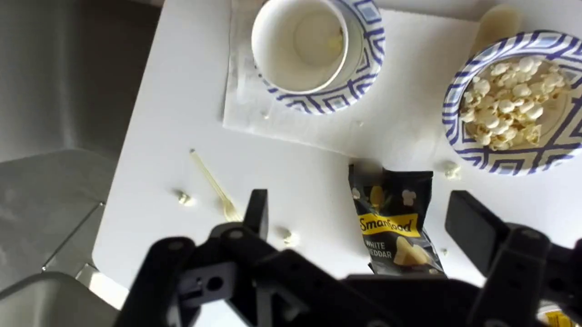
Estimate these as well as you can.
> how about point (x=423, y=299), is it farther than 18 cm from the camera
no
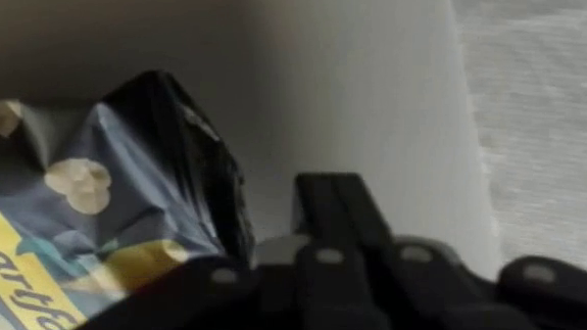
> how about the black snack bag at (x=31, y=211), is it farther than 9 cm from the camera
yes
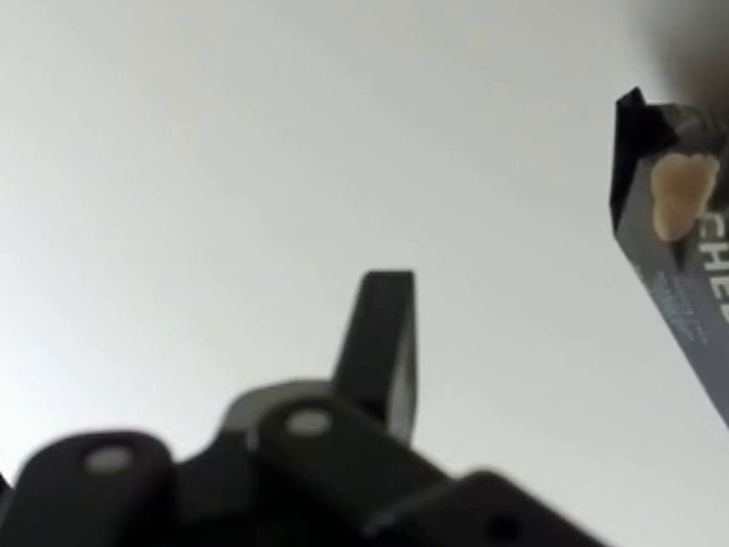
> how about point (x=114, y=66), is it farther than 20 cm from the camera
yes
